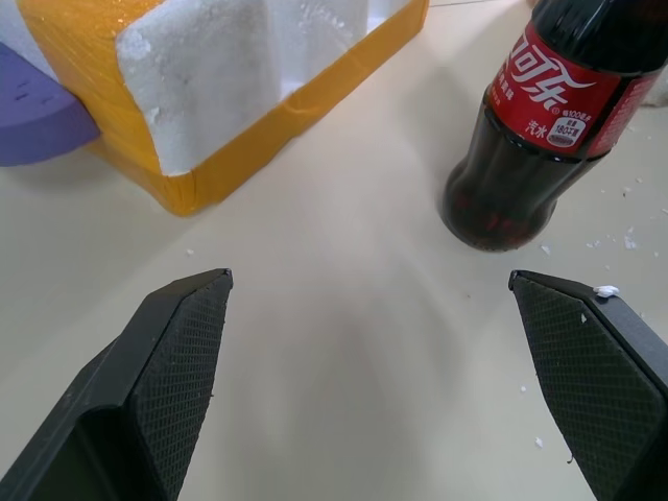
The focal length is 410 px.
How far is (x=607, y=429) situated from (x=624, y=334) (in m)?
0.02

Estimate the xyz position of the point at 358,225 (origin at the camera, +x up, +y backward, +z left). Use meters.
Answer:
(0.014, -0.221, -0.014)

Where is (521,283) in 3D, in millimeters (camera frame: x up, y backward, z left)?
(-7, -99, -46)

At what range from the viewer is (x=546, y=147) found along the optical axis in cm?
15.3

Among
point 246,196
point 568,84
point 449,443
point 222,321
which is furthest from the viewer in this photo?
point 246,196

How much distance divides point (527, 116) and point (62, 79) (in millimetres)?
193

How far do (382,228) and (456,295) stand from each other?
0.05 meters

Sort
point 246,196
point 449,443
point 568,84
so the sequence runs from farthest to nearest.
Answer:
point 246,196, point 449,443, point 568,84

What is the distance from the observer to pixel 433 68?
0.929ft

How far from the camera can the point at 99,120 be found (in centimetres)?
18.7

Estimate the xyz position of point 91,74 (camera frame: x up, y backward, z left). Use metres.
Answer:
(0.068, -0.153, 0.091)

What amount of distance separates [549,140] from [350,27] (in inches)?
5.15

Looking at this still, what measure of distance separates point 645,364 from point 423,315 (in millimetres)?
137

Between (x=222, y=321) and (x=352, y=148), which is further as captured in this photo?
(x=352, y=148)

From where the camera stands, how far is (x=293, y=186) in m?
0.23

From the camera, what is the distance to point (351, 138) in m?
0.25

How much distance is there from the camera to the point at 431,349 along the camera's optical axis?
19.0 centimetres

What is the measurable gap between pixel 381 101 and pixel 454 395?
18.4cm

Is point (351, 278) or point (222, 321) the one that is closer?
point (222, 321)

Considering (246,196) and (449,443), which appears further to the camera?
(246,196)

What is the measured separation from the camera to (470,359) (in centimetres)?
18.8

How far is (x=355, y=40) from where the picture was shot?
0.24 meters

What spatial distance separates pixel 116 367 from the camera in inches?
2.39
